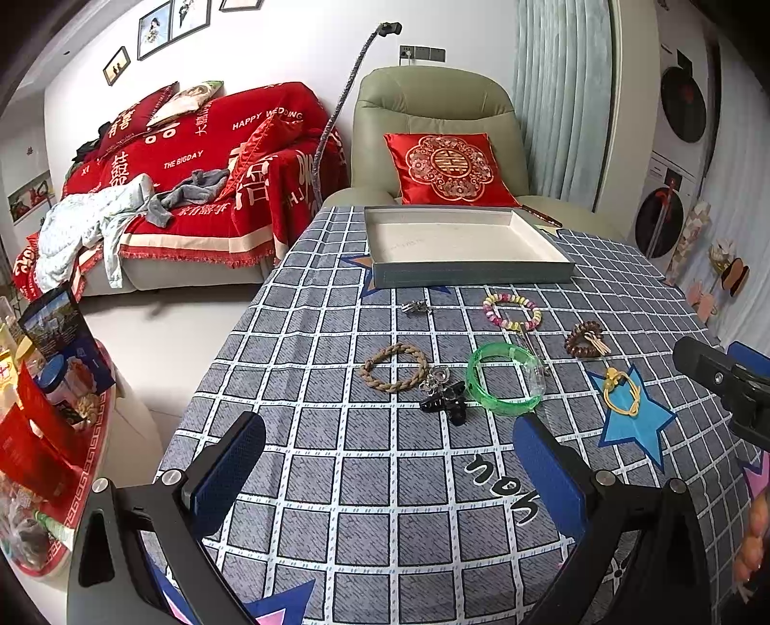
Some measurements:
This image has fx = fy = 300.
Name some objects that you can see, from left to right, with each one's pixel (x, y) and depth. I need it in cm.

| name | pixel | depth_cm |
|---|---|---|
| red cushion | [206, 139] | 115.4 |
| red sofa blanket | [267, 137] | 85.6 |
| red cushion | [275, 133] | 87.2 |
| brown braided bracelet | [364, 372] | 25.3 |
| green leather armchair | [410, 99] | 96.4 |
| shallow gray box | [412, 245] | 43.4 |
| red cushion | [432, 169] | 89.1 |
| black hair clip | [450, 399] | 22.0 |
| colorful beaded bracelet | [488, 304] | 32.3 |
| green bracelet | [532, 366] | 26.2 |
| brown beaded bracelet | [597, 349] | 26.1 |

